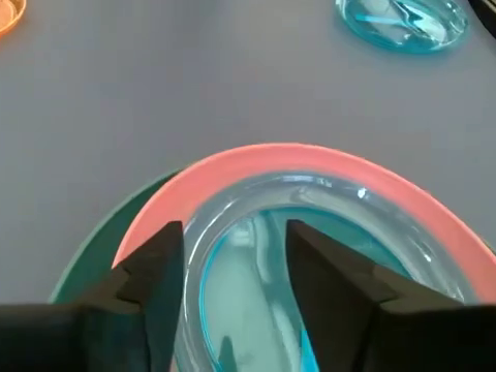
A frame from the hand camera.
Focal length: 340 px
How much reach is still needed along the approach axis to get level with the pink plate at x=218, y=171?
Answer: 8.7 centimeters
